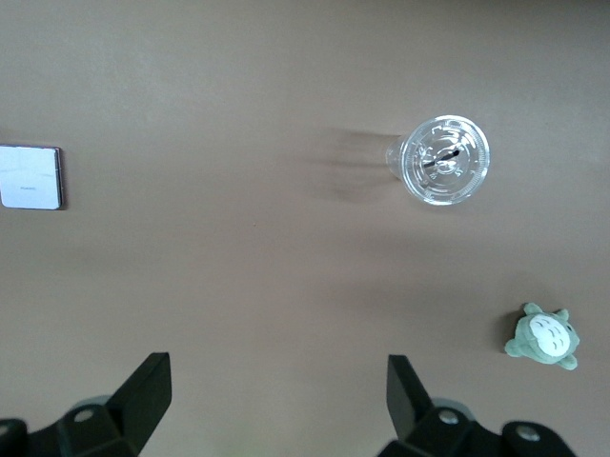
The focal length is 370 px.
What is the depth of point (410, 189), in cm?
41.2
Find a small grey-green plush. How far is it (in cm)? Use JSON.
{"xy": [543, 335], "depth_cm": 55.1}
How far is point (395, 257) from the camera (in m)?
0.573
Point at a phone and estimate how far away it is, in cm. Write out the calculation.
Location: (30, 177)
Endpoints: (31, 146), (31, 208)
Size in the image = 208 - 146 = 62 px
Real size: about 8.6 cm
Distance = focal length * real size / size in the image = 370 * 8.6 / 62 = 51.3 cm
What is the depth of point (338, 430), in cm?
64.0
